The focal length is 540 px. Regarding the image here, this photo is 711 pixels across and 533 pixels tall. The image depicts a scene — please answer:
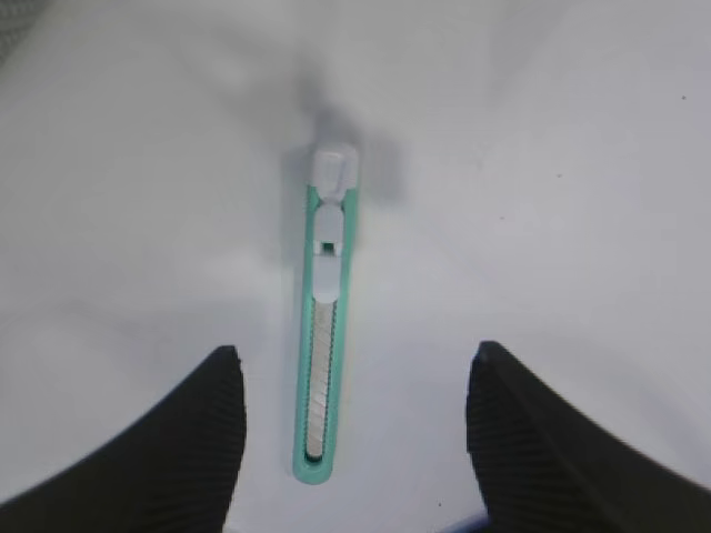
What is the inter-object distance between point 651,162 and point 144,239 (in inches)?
6.48

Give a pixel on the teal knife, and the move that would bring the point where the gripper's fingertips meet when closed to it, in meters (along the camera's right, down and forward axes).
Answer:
[322,334], offset (-0.011, 0.006, 0.070)

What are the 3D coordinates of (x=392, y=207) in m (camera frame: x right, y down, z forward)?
(0.012, -0.013, 0.177)

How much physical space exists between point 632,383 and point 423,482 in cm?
8.7

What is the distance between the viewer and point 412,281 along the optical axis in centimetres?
18.6

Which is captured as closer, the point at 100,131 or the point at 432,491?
the point at 100,131

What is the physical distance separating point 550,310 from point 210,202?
121 millimetres

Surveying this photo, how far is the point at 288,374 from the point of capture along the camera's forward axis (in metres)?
0.197

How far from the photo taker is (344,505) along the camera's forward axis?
21.8 centimetres

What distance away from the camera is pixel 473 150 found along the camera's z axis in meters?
0.172

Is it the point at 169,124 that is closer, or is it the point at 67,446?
the point at 169,124

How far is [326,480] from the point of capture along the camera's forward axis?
207 mm

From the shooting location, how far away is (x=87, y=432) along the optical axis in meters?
0.204

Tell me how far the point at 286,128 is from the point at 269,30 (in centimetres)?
2.8

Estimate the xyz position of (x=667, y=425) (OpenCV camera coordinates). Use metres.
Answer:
(0.118, 0.069, 0.209)

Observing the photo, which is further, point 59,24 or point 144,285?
point 144,285

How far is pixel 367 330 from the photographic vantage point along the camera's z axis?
0.192 m

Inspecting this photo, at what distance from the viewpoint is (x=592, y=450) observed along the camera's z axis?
0.252ft
